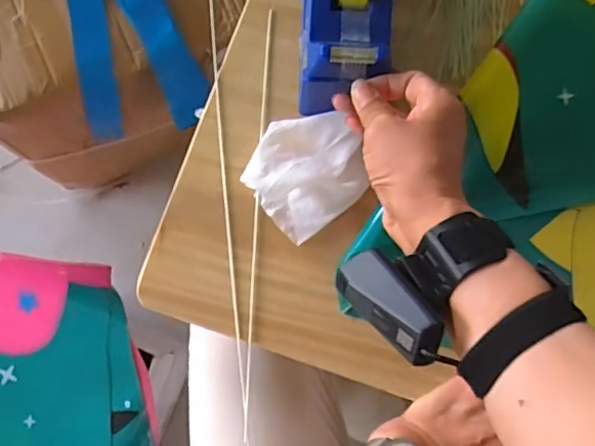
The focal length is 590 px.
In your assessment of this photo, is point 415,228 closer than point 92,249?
Yes

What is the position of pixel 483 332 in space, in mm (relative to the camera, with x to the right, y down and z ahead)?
(96, 57, 304)

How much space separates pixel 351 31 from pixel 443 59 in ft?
0.40

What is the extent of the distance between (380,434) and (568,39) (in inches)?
14.13

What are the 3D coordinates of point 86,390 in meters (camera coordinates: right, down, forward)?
(-0.244, 0.194, 0.685)

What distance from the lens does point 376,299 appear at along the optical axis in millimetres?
331

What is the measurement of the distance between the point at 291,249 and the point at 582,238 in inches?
9.33

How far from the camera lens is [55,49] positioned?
2.281 feet

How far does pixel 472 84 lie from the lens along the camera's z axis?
0.48 m

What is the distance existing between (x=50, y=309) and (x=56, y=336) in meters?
0.03

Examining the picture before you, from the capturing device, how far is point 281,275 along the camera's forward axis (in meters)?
0.48

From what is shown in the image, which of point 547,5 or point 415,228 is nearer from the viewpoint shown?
point 415,228

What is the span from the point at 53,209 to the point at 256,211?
25.58 inches

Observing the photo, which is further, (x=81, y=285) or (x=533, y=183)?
(x=81, y=285)

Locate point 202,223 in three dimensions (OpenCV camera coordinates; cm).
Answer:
(-7.8, 0.0, 48.2)

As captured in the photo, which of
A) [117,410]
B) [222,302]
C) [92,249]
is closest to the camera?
[222,302]

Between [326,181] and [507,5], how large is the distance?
9.09 inches

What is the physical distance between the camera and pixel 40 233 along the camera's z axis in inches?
39.86

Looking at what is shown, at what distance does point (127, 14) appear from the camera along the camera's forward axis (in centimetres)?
70.4

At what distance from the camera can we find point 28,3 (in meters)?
0.70

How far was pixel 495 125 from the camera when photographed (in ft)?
1.59

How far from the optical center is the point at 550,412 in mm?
268

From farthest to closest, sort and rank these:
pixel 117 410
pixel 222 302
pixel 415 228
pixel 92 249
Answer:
pixel 92 249
pixel 117 410
pixel 222 302
pixel 415 228
